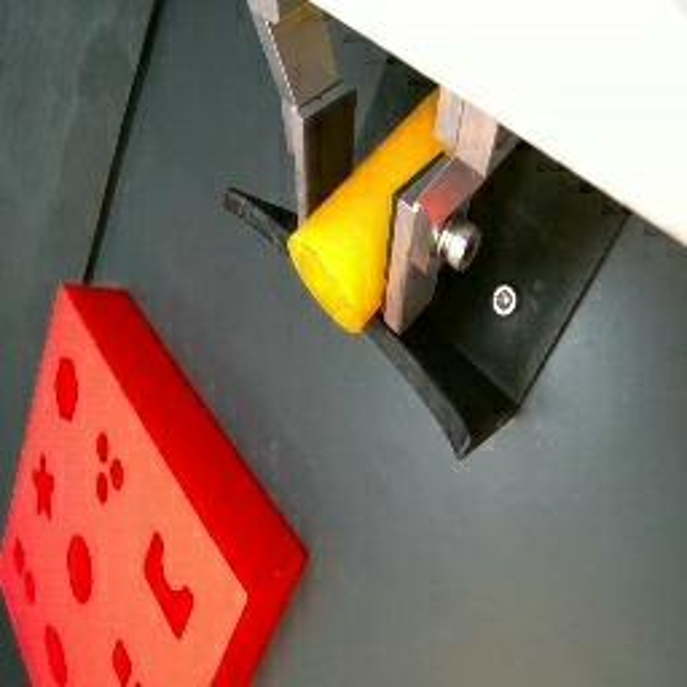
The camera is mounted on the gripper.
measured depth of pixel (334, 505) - 23.3 centimeters
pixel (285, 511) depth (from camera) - 25.3 centimeters
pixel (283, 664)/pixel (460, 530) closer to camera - pixel (460, 530)
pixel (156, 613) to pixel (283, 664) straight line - 7.8 centimeters
